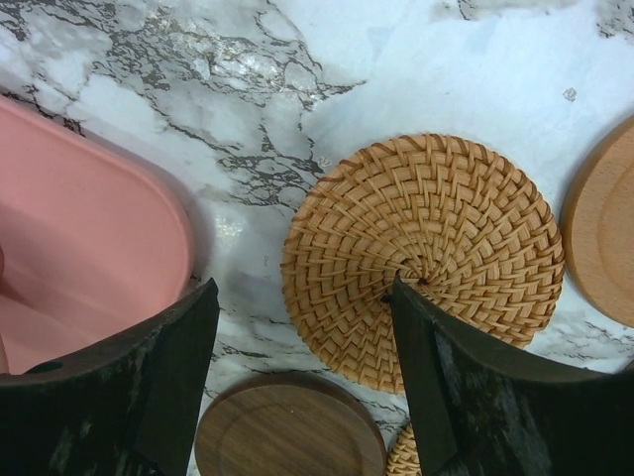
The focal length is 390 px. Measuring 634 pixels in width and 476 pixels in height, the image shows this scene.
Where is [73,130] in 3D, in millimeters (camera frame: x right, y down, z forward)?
(-95, -43, 149)

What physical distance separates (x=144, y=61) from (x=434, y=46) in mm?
104

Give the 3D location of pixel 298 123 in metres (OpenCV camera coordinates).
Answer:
(-0.008, -0.043, 0.143)

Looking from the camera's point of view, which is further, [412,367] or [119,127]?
[119,127]

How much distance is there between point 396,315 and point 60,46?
15.6 cm

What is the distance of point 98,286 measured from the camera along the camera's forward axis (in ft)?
0.541

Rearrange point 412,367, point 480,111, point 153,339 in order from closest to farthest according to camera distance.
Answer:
point 153,339
point 412,367
point 480,111

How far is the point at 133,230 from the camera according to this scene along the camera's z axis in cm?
15.6

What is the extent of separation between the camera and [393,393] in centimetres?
16.7

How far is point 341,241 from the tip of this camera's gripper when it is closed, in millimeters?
24

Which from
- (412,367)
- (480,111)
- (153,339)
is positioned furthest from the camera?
(480,111)

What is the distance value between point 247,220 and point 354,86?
64mm

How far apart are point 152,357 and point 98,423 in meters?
0.021

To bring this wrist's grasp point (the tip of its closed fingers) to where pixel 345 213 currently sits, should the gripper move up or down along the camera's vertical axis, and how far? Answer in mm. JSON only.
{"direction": "up", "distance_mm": 29}

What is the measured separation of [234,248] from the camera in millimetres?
158

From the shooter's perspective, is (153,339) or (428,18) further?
(428,18)

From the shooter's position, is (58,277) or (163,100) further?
(58,277)

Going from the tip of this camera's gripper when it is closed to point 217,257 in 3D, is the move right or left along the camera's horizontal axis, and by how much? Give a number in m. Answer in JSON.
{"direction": "left", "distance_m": 0.036}

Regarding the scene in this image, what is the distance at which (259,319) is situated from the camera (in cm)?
16.7

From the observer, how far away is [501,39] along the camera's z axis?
13.0cm

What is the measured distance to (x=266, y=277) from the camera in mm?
161

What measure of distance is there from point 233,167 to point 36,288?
104mm

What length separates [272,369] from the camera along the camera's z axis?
17.4 cm

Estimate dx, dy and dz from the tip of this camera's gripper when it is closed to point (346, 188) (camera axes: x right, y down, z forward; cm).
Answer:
(1.6, -3.8, -0.5)

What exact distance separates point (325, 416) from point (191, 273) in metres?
0.086

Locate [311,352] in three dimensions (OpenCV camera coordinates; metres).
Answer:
(-0.004, 0.049, 0.170)

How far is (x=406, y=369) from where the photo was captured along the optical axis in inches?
4.71
